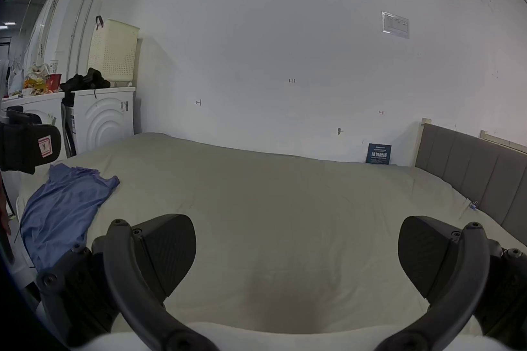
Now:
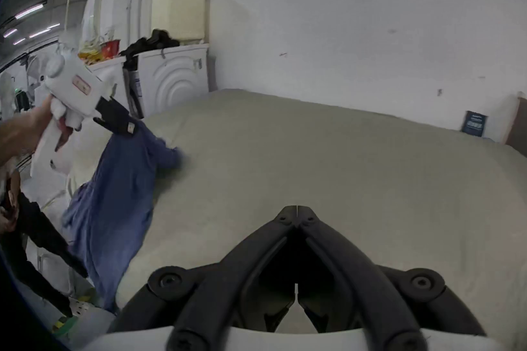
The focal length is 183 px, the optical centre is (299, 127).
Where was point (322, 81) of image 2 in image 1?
[231, 127]
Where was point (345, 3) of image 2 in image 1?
[253, 55]
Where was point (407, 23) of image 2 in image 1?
[306, 72]
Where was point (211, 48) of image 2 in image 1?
[137, 91]
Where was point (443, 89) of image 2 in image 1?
[341, 127]
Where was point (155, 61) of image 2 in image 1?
[88, 100]
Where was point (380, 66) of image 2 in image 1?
[282, 112]
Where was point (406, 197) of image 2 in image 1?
[281, 224]
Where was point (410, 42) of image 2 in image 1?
[308, 89]
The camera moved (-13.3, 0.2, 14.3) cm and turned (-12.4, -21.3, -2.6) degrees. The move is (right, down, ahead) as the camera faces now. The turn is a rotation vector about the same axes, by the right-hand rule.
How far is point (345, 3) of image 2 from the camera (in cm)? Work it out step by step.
In image 1: (253, 55)
Lens distortion: too large to triangulate
Estimated depth ≈ 85.7 cm
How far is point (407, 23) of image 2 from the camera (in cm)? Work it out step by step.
In image 1: (306, 72)
Lens distortion: too large to triangulate
Estimated depth ≈ 77.4 cm
